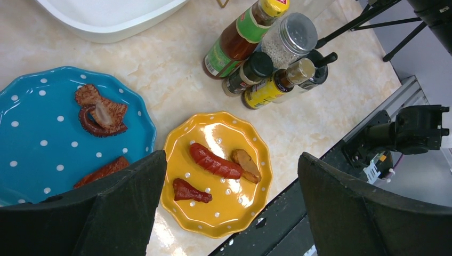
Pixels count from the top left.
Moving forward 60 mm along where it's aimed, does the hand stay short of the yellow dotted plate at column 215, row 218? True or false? False.
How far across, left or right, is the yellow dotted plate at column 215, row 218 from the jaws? Left 23 mm.
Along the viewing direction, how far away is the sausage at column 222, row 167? 353 mm.
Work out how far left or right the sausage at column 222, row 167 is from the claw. Left 12 mm.
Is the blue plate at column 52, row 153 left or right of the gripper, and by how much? Left 227 mm.
